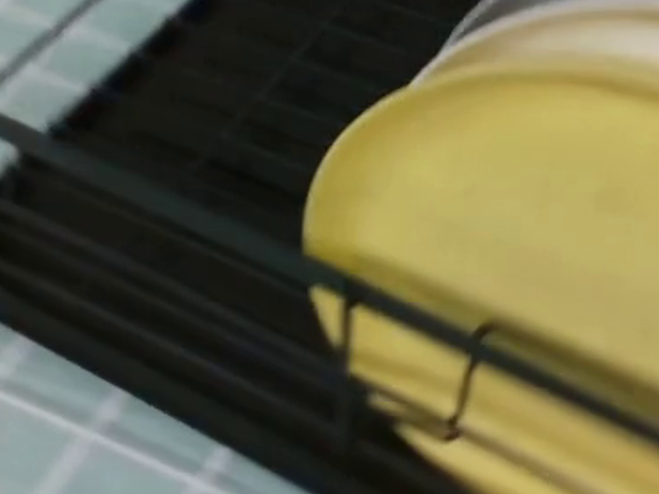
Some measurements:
the yellow plate at (x=633, y=306) depth value - 306 millimetres
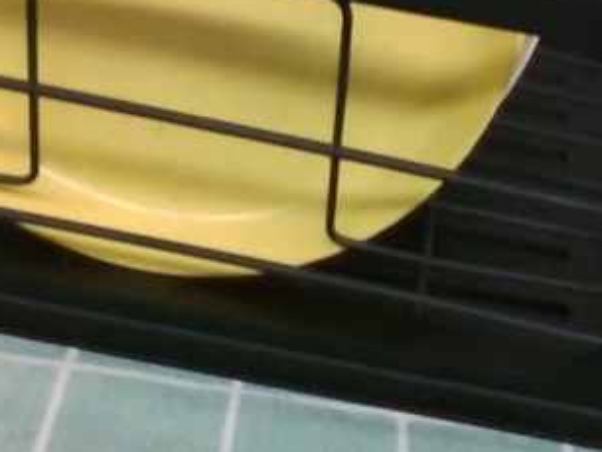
the yellow plate at (x=200, y=50) depth value - 344 millimetres
